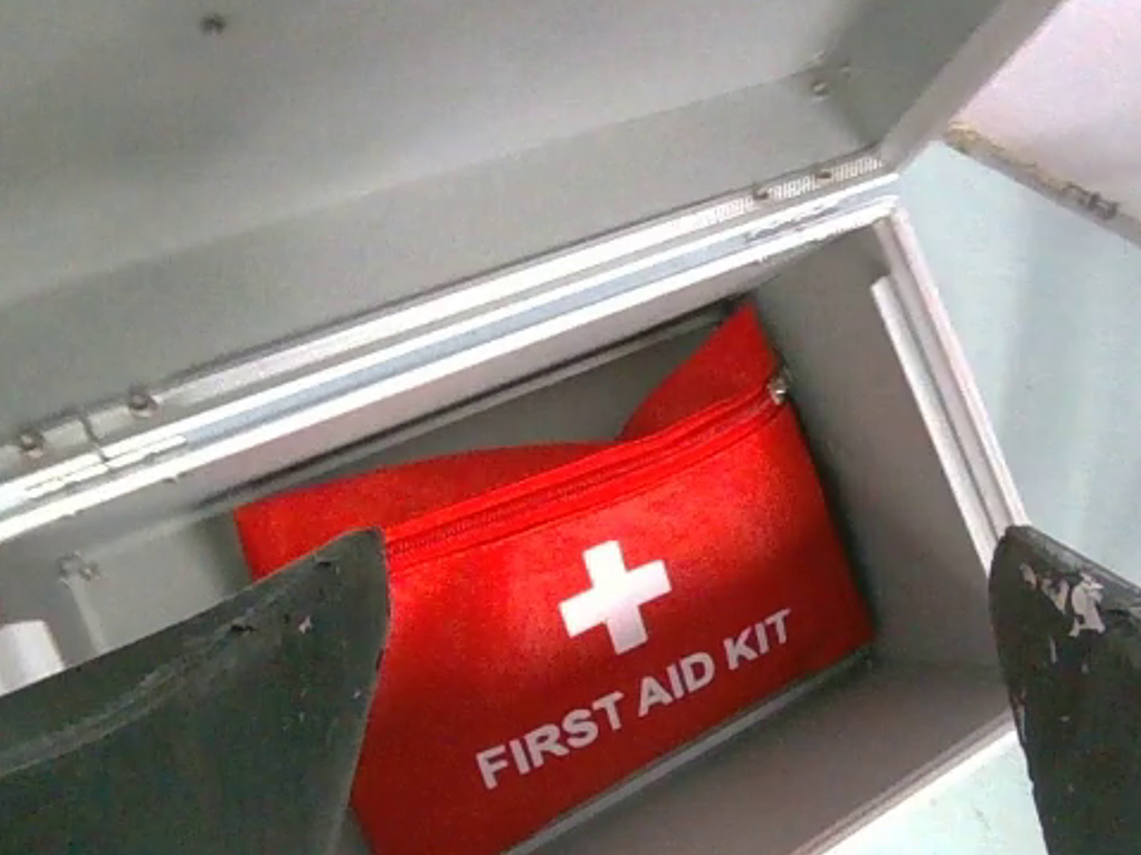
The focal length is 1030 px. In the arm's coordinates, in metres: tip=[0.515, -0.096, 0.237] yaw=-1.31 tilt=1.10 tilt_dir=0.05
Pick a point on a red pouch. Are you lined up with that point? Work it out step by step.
Red pouch: pixel (625, 594)
Going straight down, the gripper lands at: (475, 593)
Error right in the picture ≈ 0.047 m
Error up in the picture ≈ 0.000 m
Picture right, in the arm's axes = (cos(yaw), sin(yaw)) = (cos(-1.31), sin(-1.31)) = (0.258, -0.966)
Picture up, in the arm's axes = (-sin(yaw), cos(yaw)) = (0.966, 0.258)
Move = error right × picture right + error up × picture up = 0.047 × (0.258, -0.966) + 0.000 × (0.966, 0.258) = (0.012, -0.045) m
Target = tip + move = (0.515, -0.096) + (0.012, -0.045) = (0.527, -0.141) m
Length of the move = √(0.012² + (-0.045)²) = 0.047 m
Lined up (within 0.02 m)? 0.047 ≥ 0.02, so no
